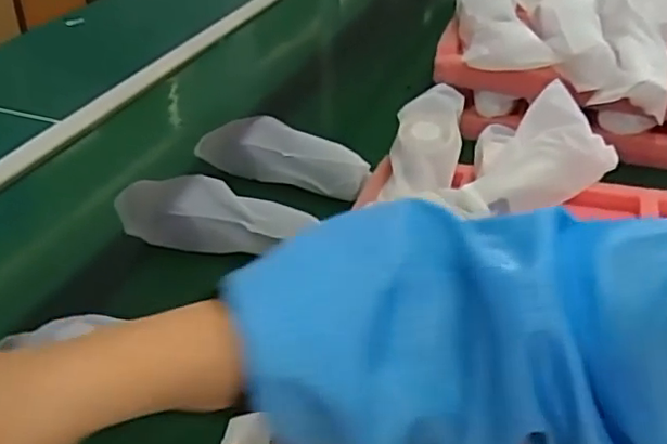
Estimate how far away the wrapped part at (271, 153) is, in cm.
72.2
